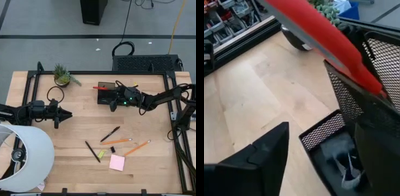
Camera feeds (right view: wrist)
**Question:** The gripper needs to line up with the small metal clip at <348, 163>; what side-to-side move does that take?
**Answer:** Right: 0.031 m.

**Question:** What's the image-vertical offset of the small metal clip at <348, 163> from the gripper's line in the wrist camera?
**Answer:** Down: 0.062 m.

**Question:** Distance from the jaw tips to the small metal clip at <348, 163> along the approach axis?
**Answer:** About 0.042 m.

